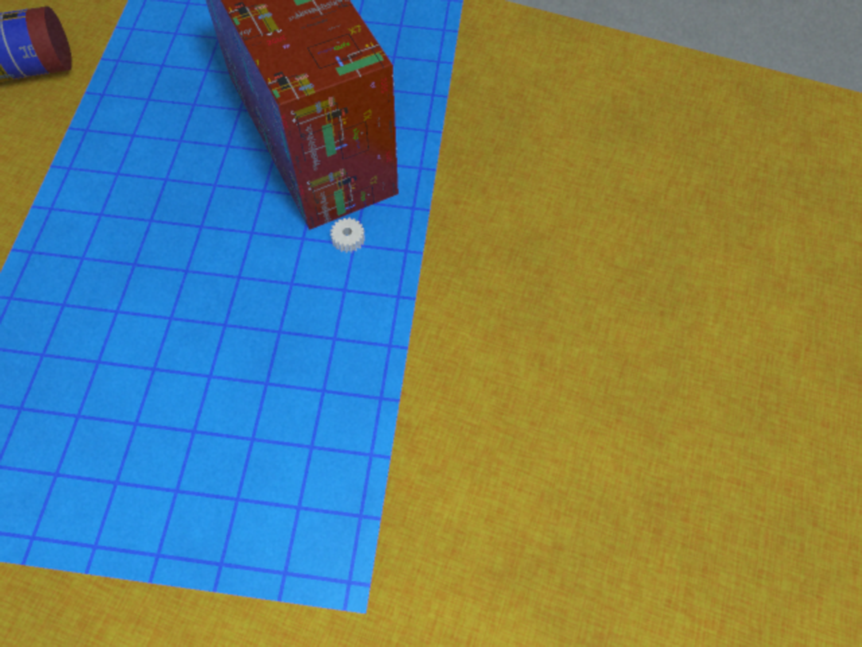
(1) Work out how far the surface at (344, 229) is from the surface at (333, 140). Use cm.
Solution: 8.2
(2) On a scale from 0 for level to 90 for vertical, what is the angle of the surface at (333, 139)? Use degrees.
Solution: 90
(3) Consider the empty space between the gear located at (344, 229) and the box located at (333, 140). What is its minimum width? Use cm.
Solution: 0.8
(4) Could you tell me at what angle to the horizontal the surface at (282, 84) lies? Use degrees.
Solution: 0
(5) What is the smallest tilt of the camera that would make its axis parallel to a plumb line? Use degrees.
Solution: 26
